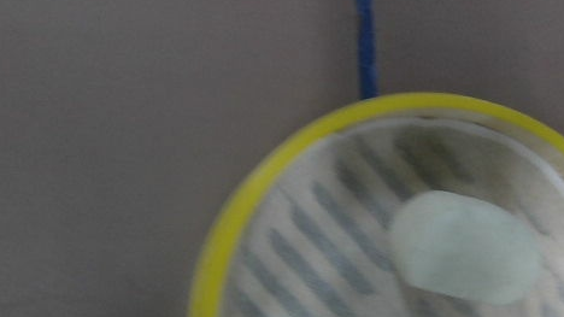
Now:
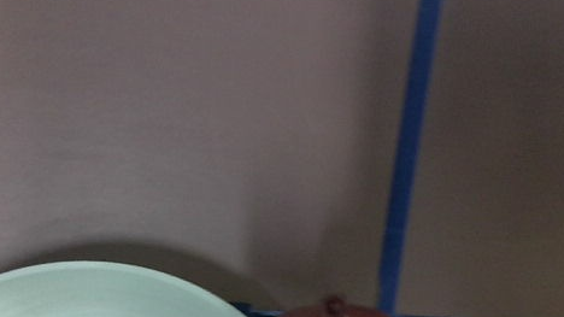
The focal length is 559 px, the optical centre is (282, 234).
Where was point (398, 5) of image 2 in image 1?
out of view
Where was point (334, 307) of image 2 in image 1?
out of view
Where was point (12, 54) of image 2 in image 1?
out of view
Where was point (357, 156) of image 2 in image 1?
out of view
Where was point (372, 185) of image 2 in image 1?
out of view
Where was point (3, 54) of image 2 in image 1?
out of view
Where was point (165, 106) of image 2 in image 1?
out of view
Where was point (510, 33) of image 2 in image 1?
out of view
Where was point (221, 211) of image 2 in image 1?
out of view
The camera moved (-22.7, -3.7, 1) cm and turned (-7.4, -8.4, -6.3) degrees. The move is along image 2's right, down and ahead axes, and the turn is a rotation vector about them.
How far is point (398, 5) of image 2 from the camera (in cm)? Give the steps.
Same point in image 1: out of view, so can't triangulate
Depth ≈ 23.9 cm
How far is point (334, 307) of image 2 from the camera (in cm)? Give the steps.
Same point in image 1: out of view, so can't triangulate
Depth ≈ 16.2 cm
